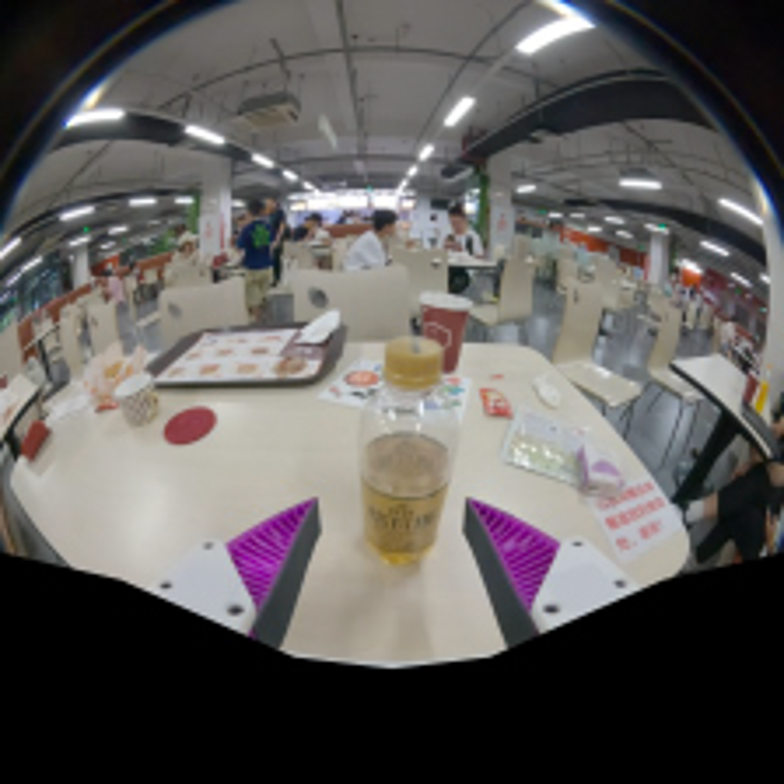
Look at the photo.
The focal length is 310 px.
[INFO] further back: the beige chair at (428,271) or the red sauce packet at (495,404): beige chair
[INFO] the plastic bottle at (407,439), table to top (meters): 0.180
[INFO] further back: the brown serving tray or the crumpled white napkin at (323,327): crumpled white napkin
